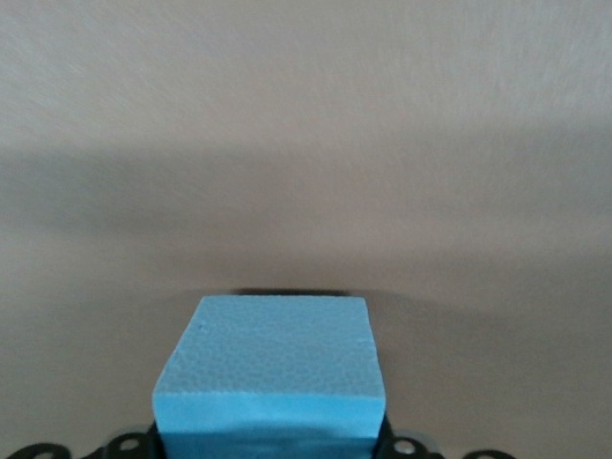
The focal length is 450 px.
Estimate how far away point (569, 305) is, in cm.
16.1
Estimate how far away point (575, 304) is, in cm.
16.0
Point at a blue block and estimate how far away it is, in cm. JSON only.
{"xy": [271, 392], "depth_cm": 11.7}
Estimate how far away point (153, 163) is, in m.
0.156
